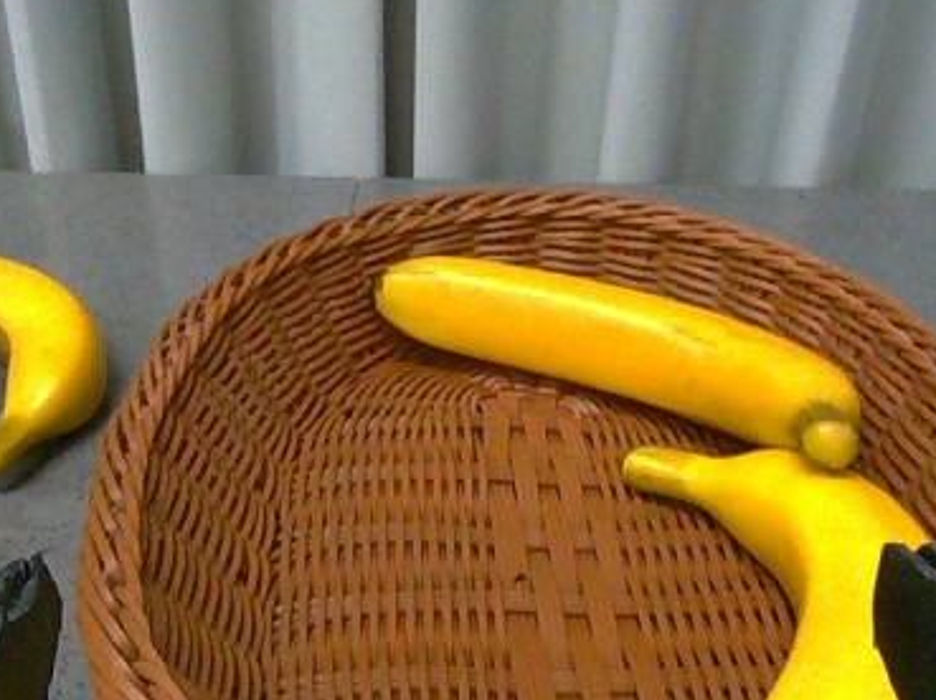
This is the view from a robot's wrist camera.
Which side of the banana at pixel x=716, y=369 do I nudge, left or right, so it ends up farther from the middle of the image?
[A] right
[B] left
B
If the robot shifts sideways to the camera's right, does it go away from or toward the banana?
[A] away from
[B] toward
B
